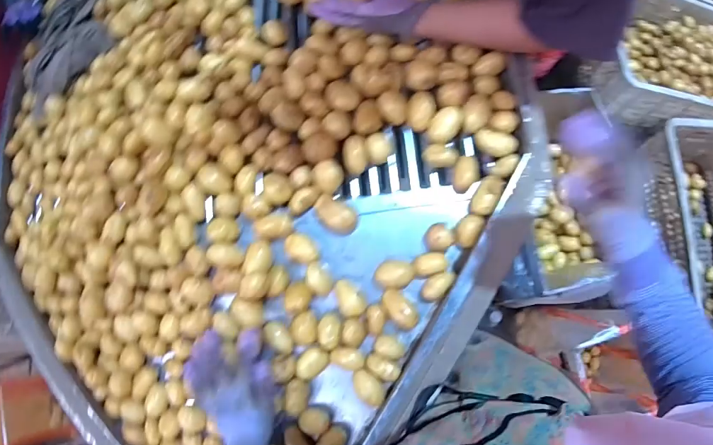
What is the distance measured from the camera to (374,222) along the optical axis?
60.2cm

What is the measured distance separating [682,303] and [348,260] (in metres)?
0.42

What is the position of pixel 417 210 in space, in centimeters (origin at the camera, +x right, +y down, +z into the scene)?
(8.2, -1.6, 58.8)

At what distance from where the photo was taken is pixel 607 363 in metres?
1.05

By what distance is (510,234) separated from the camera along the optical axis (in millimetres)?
533

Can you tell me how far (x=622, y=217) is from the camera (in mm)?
332

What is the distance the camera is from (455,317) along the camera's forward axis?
0.53 m

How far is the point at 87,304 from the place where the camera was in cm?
59.4

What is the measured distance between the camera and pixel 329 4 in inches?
21.12

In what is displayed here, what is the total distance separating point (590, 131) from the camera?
30.8 cm

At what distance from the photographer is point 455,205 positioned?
23.01 inches

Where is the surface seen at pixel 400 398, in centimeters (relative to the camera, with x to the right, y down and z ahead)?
(5.4, 22.7, 52.8)

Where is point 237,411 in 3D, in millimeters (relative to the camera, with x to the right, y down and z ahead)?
(-166, 245, 526)
